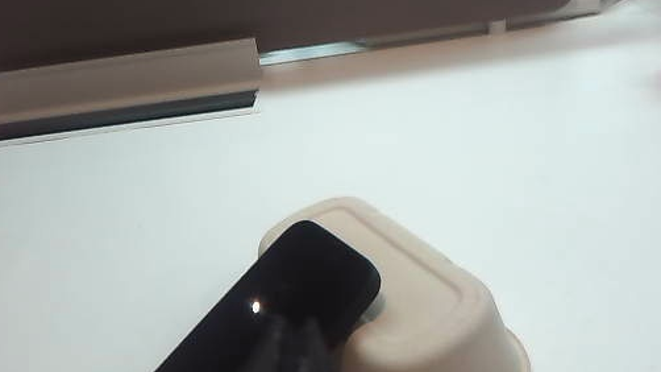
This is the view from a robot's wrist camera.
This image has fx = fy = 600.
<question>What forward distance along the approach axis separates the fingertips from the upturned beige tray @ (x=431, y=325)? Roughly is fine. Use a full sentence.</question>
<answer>Along where the gripper points, the separation between its tips and the upturned beige tray is 14 centimeters.</answer>
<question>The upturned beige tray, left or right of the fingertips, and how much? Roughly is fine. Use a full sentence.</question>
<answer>To be in line with the upturned beige tray, the fingertips should slide 5 centimeters right.</answer>
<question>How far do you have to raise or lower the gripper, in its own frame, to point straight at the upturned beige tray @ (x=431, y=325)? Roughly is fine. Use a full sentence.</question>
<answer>The up/down move of the end effector in its own frame that lines it up with the upturned beige tray @ (x=431, y=325) is 17 centimeters down.</answer>
